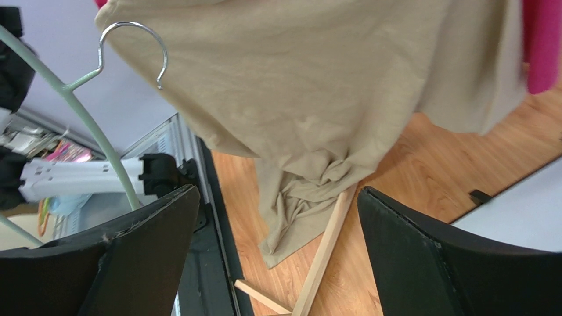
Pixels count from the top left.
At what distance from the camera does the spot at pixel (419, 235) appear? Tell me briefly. About 8.2 cm.
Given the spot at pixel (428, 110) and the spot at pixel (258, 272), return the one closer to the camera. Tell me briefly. The spot at pixel (428, 110), by the look of it.
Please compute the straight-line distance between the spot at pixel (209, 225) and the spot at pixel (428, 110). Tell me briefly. Straight line: 49.1 cm.
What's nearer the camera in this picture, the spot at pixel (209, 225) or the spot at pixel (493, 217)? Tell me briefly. The spot at pixel (493, 217), I think.
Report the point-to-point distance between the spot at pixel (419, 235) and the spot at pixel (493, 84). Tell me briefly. About 24.9 cm, straight-line.
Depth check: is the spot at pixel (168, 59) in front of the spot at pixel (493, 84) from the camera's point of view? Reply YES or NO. NO
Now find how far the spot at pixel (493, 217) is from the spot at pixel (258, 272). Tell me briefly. About 38.3 cm apart.
